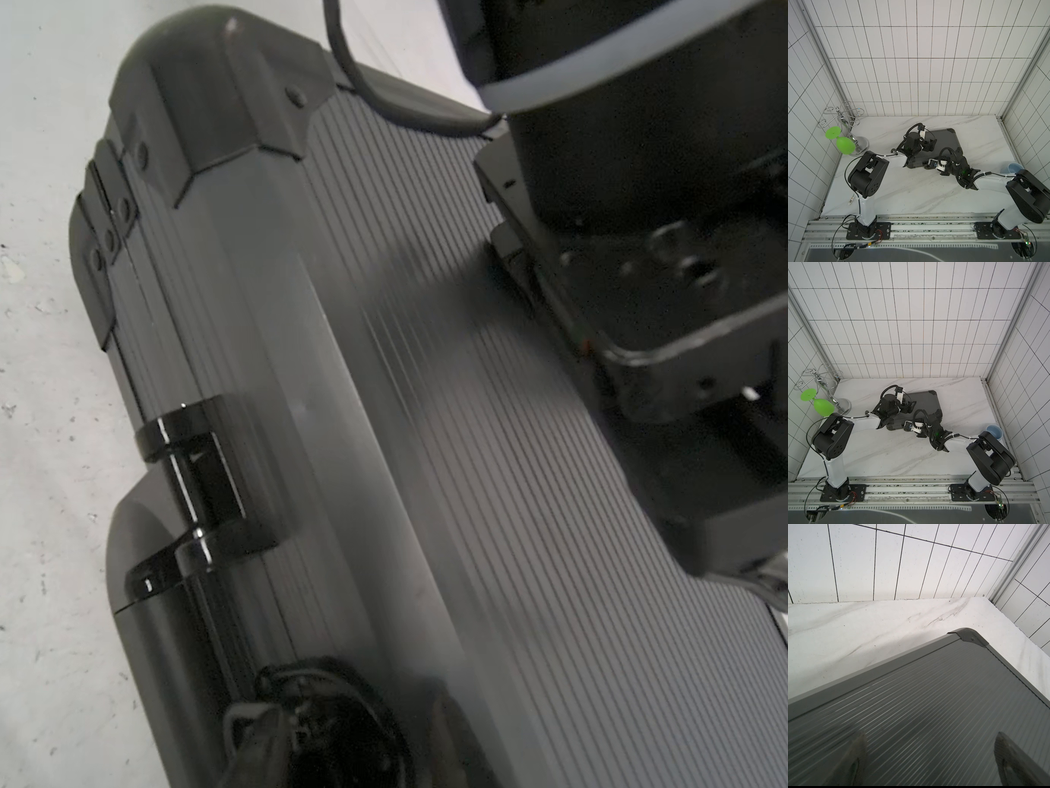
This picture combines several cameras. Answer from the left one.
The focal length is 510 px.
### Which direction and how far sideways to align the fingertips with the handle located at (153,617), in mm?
Left 57 mm.

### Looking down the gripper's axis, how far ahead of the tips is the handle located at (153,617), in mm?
34 mm.

